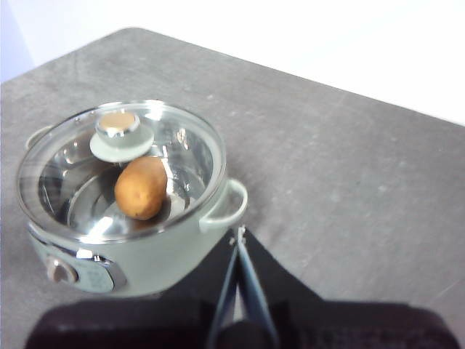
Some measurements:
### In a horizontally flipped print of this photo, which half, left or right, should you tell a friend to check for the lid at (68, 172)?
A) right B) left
A

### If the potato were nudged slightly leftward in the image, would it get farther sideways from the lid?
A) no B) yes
A

